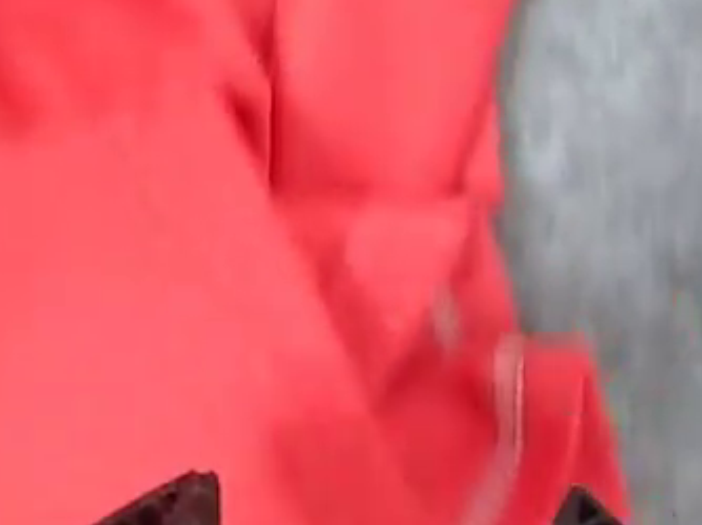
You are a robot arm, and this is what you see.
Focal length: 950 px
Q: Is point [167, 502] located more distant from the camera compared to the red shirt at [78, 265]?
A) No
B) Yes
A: A
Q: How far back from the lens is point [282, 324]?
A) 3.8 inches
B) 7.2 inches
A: B
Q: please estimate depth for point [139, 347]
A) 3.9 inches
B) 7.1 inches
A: B
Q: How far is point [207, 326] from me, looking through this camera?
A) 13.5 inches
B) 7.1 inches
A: B
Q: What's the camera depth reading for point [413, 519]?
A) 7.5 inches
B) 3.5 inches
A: A
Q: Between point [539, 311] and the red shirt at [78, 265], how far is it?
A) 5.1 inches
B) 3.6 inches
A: B
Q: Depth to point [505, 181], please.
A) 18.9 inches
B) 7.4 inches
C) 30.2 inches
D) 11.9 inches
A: B
